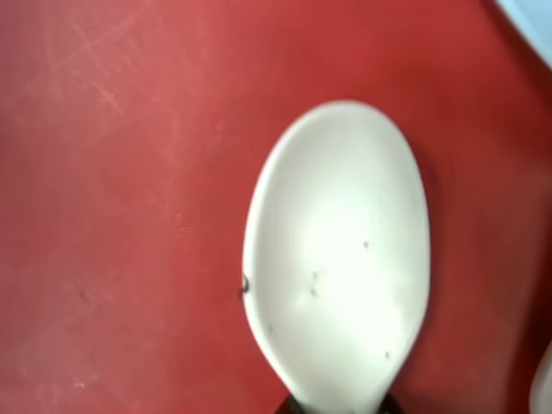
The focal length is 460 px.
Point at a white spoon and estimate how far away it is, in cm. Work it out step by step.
Pixel: (338, 245)
Opposite edges: (244, 305), (425, 305)
Apparent span = 425 - 244 = 181 px
Physical span ≈ 3.4 cm
Distance = focal length * physical span / apparent span = 460 * 3.4 / 181 = 8.6 cm
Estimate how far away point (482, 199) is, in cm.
8.8
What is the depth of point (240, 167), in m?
0.084
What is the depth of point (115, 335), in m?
0.092
